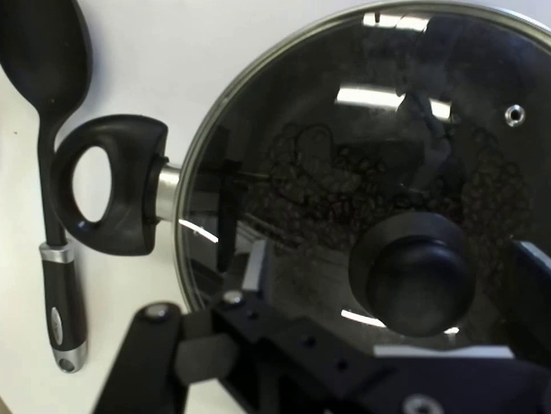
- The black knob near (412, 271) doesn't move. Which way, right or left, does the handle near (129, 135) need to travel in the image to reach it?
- right
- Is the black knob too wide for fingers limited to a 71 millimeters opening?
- no
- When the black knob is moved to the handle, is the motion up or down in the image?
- up
